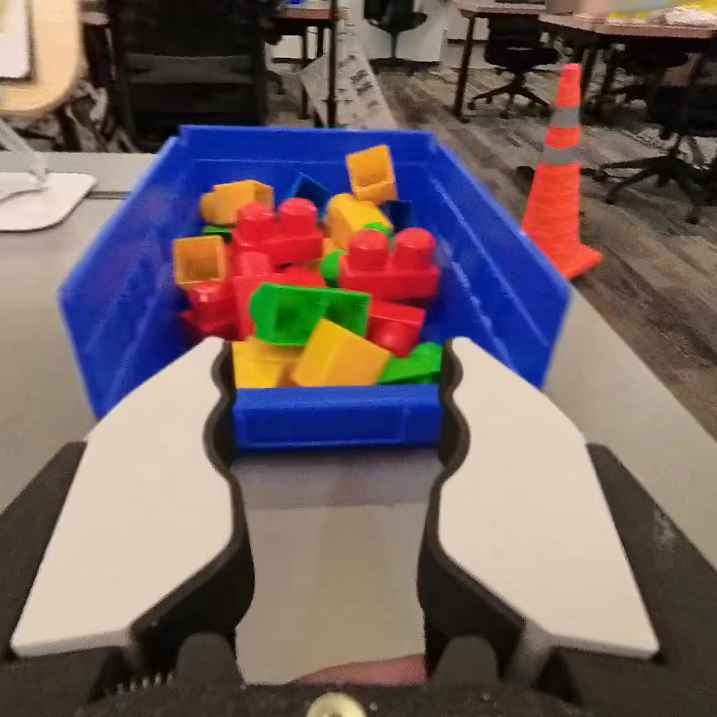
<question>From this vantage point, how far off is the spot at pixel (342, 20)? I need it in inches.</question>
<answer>84.7 in.</answer>
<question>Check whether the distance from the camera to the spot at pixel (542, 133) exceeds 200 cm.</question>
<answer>Yes.</answer>
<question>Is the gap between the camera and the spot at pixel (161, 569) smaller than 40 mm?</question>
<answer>No.</answer>
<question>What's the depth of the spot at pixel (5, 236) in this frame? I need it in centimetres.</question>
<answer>46.9 cm.</answer>
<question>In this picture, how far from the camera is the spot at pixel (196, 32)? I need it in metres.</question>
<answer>1.646 m.</answer>
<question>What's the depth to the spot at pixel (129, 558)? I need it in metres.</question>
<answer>0.068 m.</answer>
